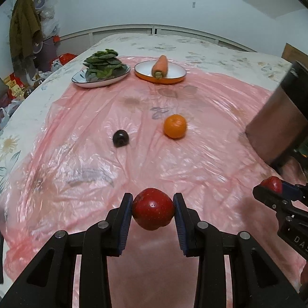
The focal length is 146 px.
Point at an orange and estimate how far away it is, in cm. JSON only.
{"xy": [175, 126], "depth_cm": 24.5}
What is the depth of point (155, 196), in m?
0.10
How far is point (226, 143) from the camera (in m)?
0.26
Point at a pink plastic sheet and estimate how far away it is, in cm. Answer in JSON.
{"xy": [198, 166], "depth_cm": 22.6}
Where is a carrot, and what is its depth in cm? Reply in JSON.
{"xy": [160, 66], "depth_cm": 36.0}
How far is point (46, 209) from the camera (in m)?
0.16
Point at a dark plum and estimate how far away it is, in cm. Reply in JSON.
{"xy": [120, 138], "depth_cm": 23.2}
